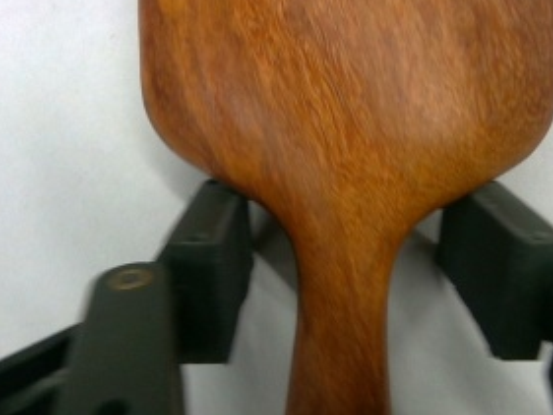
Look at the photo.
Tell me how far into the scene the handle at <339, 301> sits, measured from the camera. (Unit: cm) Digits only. 7.1
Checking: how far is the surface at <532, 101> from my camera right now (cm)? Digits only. 6.7
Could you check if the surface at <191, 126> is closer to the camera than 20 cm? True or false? True.
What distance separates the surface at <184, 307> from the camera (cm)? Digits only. 7.2
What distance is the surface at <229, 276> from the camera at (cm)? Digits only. 7.4
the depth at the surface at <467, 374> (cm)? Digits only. 9.8
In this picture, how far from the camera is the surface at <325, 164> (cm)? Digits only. 6.9
